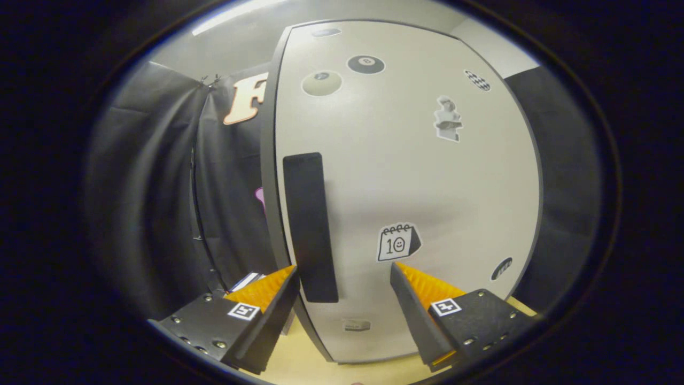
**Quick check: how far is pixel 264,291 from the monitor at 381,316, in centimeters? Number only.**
Not in frame

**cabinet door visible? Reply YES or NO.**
YES

